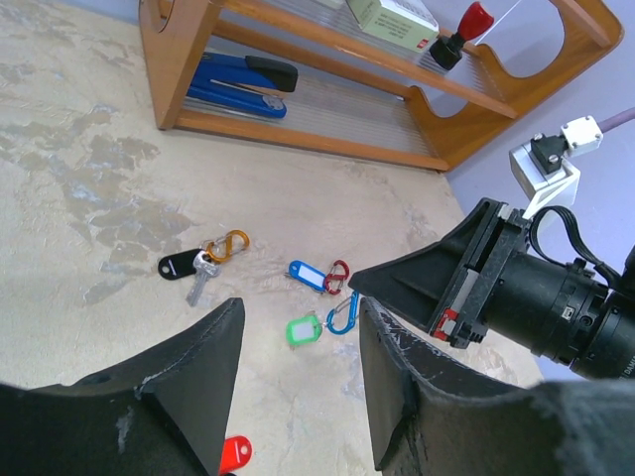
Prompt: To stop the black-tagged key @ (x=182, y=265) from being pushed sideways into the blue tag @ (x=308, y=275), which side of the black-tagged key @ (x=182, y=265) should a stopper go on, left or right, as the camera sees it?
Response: right

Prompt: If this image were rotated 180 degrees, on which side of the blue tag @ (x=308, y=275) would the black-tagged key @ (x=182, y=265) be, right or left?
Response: right

